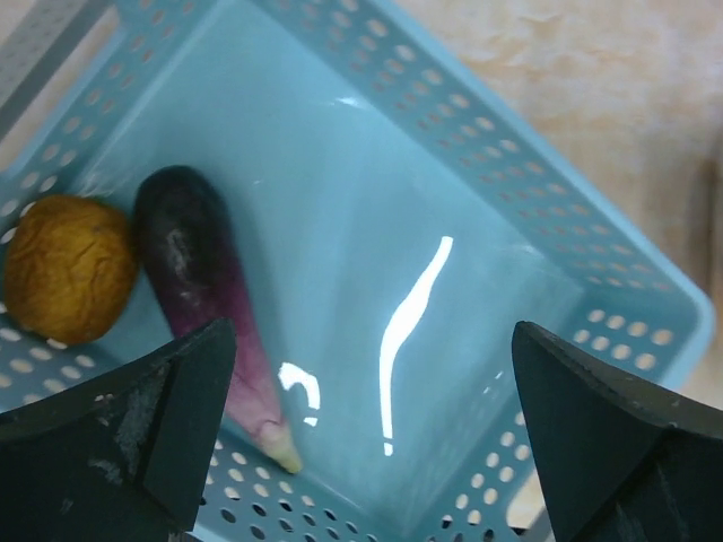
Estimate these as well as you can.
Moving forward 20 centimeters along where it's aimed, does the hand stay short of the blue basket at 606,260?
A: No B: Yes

A

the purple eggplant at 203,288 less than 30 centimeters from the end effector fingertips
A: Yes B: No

A

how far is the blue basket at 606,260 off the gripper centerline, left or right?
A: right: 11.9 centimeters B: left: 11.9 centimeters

A

